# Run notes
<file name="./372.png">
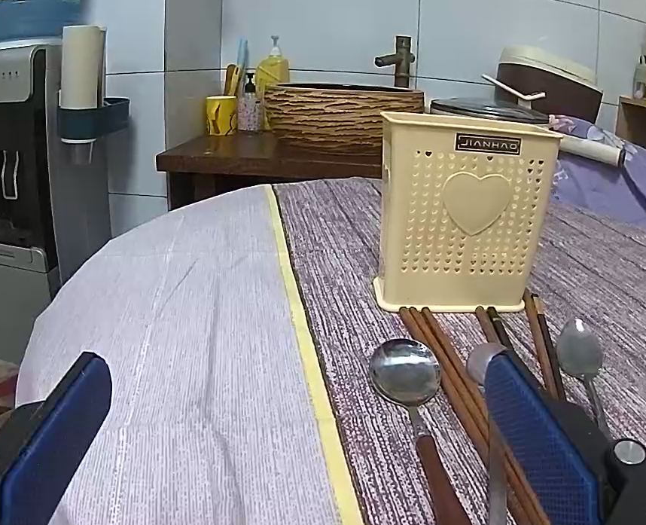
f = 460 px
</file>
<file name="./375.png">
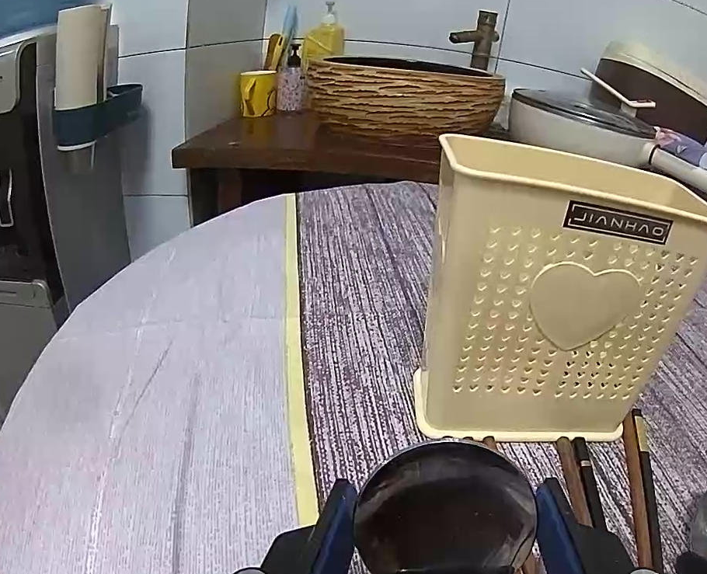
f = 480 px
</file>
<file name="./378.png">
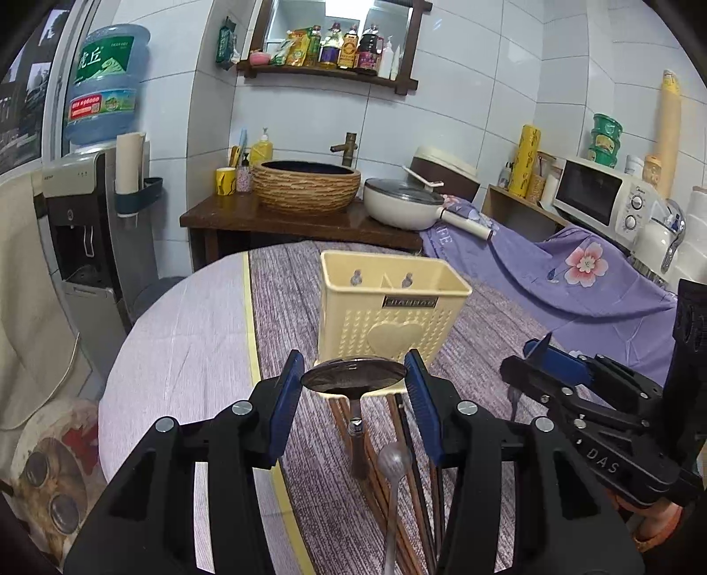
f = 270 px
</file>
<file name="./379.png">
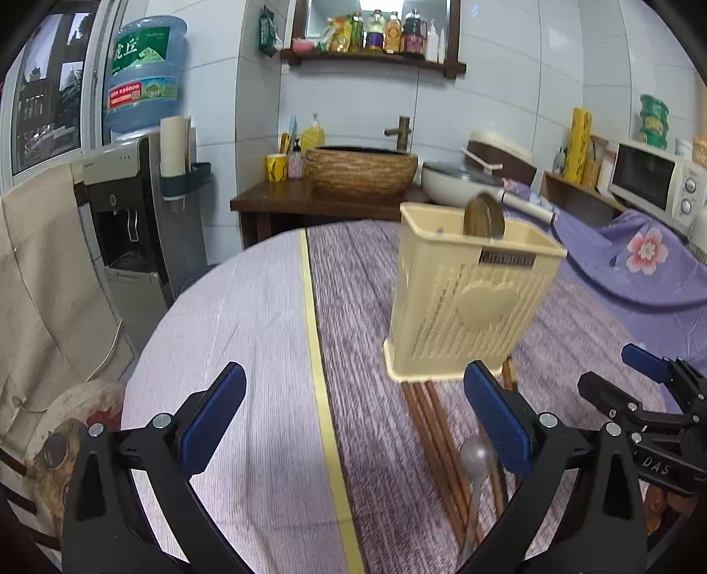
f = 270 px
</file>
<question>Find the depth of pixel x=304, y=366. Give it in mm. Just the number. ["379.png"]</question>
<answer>260</answer>
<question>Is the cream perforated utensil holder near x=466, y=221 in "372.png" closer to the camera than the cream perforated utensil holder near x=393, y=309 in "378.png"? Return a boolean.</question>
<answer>False</answer>
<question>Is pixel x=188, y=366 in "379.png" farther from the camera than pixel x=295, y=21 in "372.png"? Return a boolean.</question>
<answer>False</answer>
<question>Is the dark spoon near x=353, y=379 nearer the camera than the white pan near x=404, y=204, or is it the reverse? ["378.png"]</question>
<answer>dark spoon</answer>
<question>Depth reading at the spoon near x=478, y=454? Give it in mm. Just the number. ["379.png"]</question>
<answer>173</answer>
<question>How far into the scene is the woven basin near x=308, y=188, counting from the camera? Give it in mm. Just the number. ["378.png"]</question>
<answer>758</answer>
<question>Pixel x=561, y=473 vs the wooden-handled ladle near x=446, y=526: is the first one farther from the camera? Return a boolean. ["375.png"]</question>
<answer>True</answer>
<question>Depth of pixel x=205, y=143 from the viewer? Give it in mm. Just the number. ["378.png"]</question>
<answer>778</answer>
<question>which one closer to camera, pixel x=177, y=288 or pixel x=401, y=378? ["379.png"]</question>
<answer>pixel x=401, y=378</answer>
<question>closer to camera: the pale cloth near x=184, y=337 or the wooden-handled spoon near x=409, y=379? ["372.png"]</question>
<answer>wooden-handled spoon</answer>
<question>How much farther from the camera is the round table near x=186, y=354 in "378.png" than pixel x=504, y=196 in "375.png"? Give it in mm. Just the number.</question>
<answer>120</answer>
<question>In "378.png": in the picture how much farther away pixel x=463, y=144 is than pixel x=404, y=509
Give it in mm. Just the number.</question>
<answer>915</answer>
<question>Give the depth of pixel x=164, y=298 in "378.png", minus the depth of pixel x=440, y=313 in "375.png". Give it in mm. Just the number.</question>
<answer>159</answer>
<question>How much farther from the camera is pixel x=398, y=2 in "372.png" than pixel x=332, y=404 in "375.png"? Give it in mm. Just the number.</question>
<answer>897</answer>
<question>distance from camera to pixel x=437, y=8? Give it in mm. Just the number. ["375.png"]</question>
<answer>1015</answer>
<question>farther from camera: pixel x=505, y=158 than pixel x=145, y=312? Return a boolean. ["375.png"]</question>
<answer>False</answer>
